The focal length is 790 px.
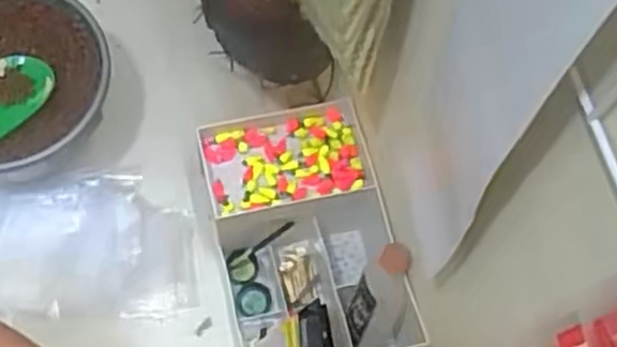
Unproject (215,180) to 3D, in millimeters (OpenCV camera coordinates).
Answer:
(-81, 6, 687)

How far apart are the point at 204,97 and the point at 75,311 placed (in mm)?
298

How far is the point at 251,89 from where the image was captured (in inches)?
34.78

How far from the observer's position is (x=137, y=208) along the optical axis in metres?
0.740

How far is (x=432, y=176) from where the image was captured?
0.693 meters

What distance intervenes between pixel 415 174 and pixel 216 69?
28.9 centimetres

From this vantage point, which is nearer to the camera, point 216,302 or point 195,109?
point 216,302

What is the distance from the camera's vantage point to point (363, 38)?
529 mm

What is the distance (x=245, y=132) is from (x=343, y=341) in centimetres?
20.2

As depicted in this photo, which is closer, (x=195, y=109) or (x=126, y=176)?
(x=126, y=176)

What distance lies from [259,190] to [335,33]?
0.193 metres

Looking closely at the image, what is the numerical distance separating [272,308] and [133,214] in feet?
0.523

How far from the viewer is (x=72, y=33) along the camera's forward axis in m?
0.745

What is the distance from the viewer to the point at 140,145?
91.1cm

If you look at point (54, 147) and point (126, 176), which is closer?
point (54, 147)

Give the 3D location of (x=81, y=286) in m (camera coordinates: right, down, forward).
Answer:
(-0.209, 0.104, 0.709)

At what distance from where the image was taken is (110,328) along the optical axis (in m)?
0.701

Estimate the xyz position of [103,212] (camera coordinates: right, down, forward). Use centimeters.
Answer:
(-19.4, 3.7, 73.2)

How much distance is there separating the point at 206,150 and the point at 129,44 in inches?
9.22

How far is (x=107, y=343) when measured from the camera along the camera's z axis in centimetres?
69.4

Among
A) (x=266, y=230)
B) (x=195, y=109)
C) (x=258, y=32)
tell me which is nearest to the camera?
(x=266, y=230)

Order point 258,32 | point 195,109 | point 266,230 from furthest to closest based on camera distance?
1. point 195,109
2. point 258,32
3. point 266,230

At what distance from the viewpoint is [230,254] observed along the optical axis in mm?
735
